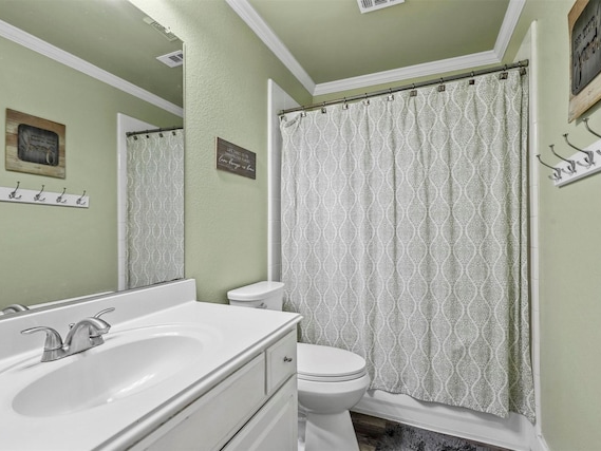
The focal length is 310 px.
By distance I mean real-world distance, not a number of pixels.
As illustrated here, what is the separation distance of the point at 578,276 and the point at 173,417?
52.8 inches

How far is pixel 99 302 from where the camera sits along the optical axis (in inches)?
39.5

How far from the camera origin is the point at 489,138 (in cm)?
163

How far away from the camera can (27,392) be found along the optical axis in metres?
0.66

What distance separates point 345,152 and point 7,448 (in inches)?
72.9

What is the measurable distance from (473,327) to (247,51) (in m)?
2.05

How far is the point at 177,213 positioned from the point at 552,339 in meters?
1.71

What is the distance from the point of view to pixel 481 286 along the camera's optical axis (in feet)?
5.35

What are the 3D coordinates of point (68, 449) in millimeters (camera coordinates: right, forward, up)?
(-339, 446, -326)

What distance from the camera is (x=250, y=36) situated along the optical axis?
1896 mm

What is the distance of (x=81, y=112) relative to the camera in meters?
0.95

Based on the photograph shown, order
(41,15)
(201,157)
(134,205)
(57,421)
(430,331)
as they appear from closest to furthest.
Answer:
(57,421) < (41,15) < (134,205) < (201,157) < (430,331)

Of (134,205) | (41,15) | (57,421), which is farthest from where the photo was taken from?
(134,205)

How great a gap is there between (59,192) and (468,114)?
6.15 feet

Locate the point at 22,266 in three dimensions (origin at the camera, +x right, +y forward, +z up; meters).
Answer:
(-0.74, 0.82, -0.11)

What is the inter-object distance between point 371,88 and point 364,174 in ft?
3.81

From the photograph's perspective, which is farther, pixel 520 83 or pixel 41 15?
pixel 520 83

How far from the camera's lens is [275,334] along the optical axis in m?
0.96

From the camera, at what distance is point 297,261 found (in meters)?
2.06

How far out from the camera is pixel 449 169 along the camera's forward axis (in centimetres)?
172

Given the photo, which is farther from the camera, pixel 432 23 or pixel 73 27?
pixel 432 23

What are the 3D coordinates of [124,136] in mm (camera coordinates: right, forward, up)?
(-624, 1084, 314)
